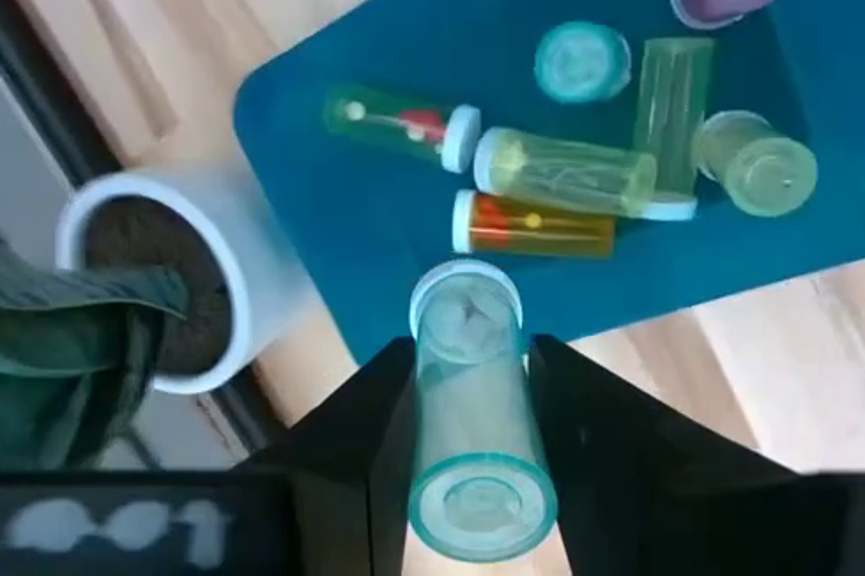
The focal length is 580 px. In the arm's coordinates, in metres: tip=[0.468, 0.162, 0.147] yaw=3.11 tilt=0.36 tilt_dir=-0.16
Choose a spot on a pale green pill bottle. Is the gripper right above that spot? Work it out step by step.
Pale green pill bottle: at (466, 409)
Where the gripper would land: (480, 363)
Error right in the picture: about 0.004 m
Error up in the picture: about 0.005 m, after correcting for the viewing angle (in raw pixels, the point is below the landing spot)
Picture right, in the arm's axes = (cos(yaw), sin(yaw)) = (cos(3.11), sin(3.11)) = (-1.000, 0.032)
Picture up, in the arm's axes = (-sin(yaw), cos(yaw)) = (-0.032, -1.000)
Move = error right * picture right + error up * picture up = 0.004 * (-1.000, 0.032) + 0.005 * (-0.032, -1.000) = (-0.004, -0.005) m
Target = tip + move = (0.468, 0.162) + (-0.004, -0.005) = (0.464, 0.157) m
Length of the move = sqrt((-0.004)^2 + (-0.005)^2) = 0.006 m
Lined up (within 0.02 m)? 0.006 < 0.02, so yes
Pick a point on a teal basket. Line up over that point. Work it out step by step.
Teal basket: at (848, 205)
Where the gripper would land: (480, 363)
Error right in the picture: about 0.082 m
Error up in the picture: about 0.018 m
Picture right, in the arm's axes = (cos(yaw), sin(yaw)) = (cos(3.11), sin(3.11)) = (-1.000, 0.032)
Picture up, in the arm's axes = (-sin(yaw), cos(yaw)) = (-0.032, -1.000)
Move = error right * picture right + error up * picture up = 0.082 * (-1.000, 0.032) + 0.018 * (-0.032, -1.000) = (-0.083, -0.015) m
Target = tip + move = (0.468, 0.162) + (-0.083, -0.015) = (0.385, 0.147) m
Length of the move = sqrt((-0.083)^2 + (-0.015)^2) = 0.084 m
Lined up before the move (within 0.02 m)? 0.084 >= 0.02, so no
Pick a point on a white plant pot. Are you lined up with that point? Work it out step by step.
White plant pot: at (267, 262)
Where the gripper would land: (480, 363)
Error right in the picture: about -0.111 m
Error up in the picture: about -0.016 m, after correcting for the viewing angle (in raw pixels, the point is above the landing spot)
Picture right, in the arm's axes = (cos(yaw), sin(yaw)) = (cos(3.11), sin(3.11)) = (-1.000, 0.032)
Picture up, in the arm's axes = (-sin(yaw), cos(yaw)) = (-0.032, -1.000)
Move = error right * picture right + error up * picture up = -0.111 * (-1.000, 0.032) + (-0.016) * (-0.032, -1.000) = (0.112, 0.012) m
Target = tip + move = (0.468, 0.162) + (0.112, 0.012) = (0.580, 0.174) m
Length of the move = sqrt(0.112^2 + 0.012^2) = 0.113 m
Lined up (within 0.02 m)? 0.113 >= 0.02, so no
